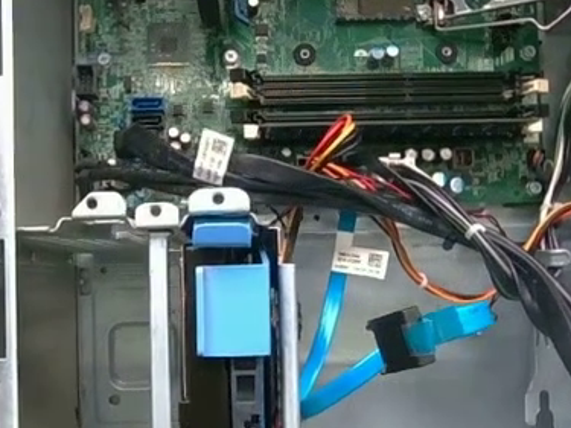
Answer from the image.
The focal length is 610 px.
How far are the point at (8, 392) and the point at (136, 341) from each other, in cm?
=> about 16.4cm
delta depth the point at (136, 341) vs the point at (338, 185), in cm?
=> about 6.9cm
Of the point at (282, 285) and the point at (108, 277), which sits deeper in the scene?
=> the point at (108, 277)
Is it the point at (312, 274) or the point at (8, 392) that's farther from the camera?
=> the point at (312, 274)
